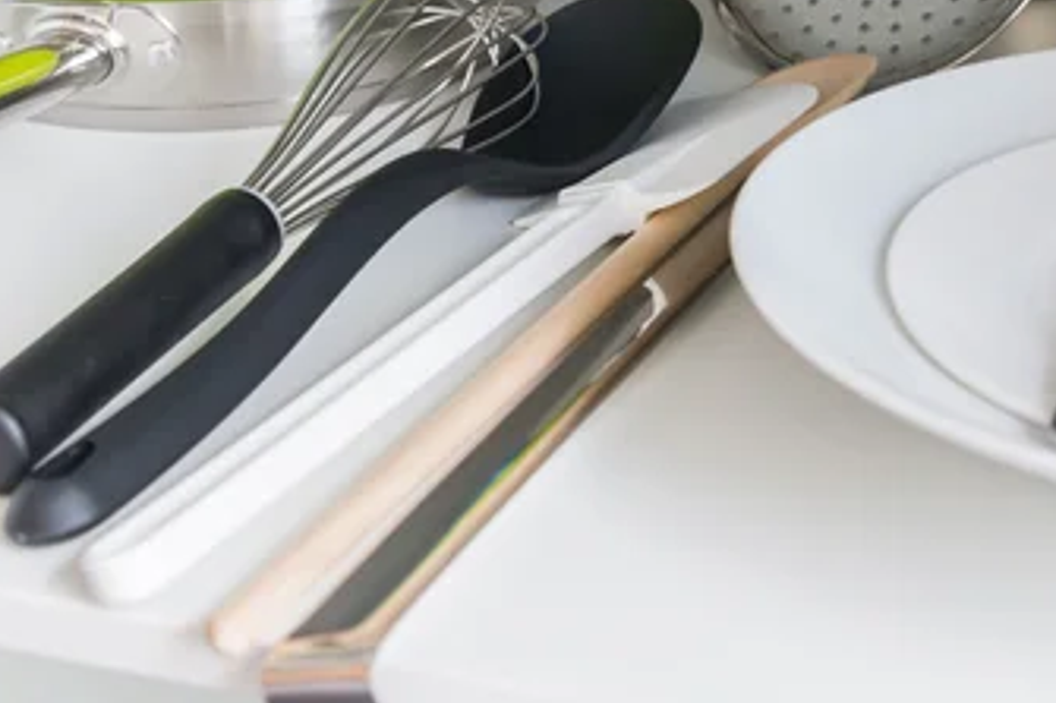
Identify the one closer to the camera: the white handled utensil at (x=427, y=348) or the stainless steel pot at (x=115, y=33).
white handled utensil
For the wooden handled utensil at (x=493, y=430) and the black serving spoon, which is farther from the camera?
black serving spoon
